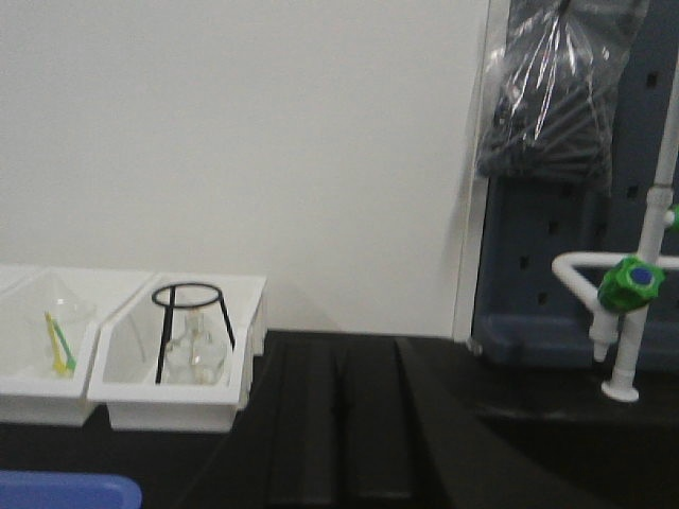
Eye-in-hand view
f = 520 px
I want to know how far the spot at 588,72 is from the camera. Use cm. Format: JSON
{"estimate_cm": 67.5}

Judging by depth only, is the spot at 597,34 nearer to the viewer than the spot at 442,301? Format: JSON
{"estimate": true}

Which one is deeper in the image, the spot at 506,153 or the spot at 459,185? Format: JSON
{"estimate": "spot at 459,185"}

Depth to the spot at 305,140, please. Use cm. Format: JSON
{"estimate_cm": 76.5}

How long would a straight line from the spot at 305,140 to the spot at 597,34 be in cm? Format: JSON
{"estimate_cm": 40.7}

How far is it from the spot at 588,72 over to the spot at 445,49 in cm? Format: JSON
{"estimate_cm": 18.6}

